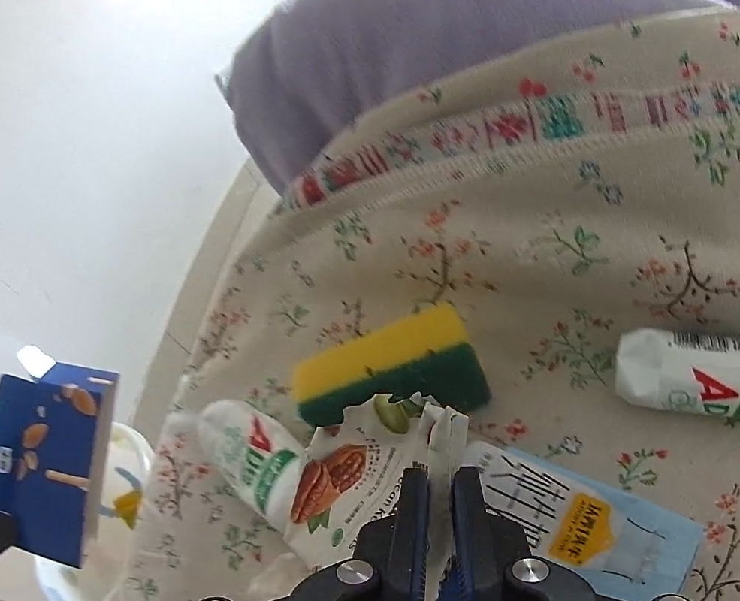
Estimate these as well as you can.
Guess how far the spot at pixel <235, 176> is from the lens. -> ~1214mm
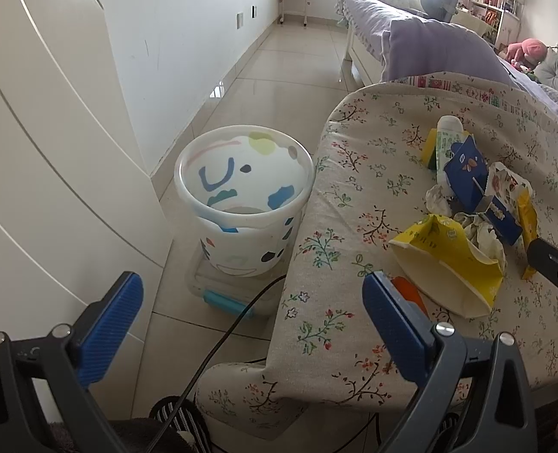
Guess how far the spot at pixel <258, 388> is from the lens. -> ~193mm
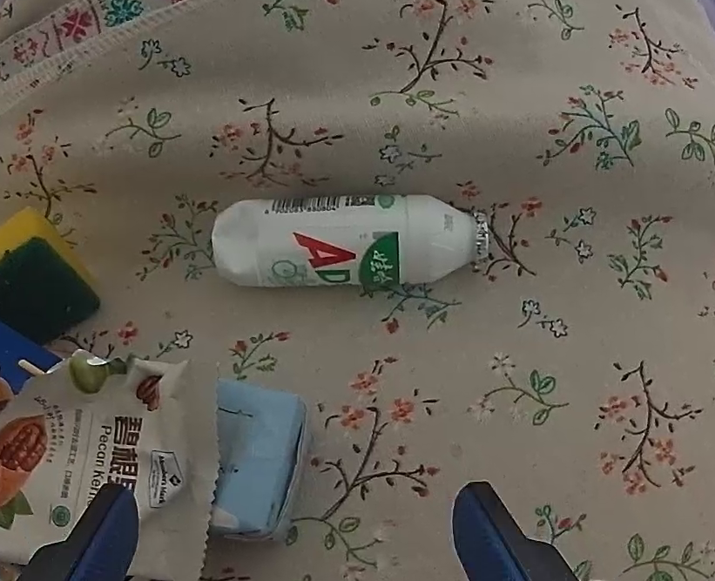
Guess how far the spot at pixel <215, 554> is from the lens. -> ~182mm
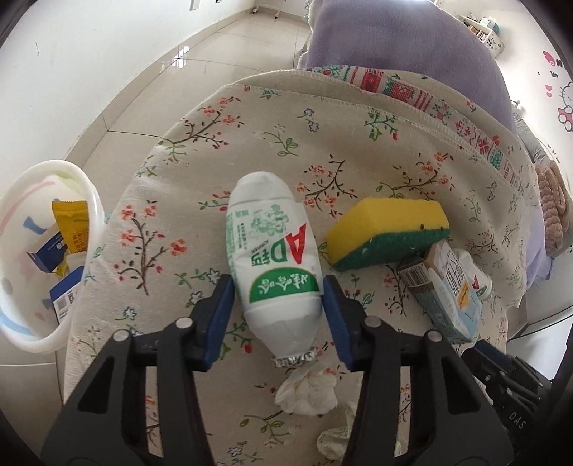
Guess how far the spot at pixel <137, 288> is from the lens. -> ~112mm
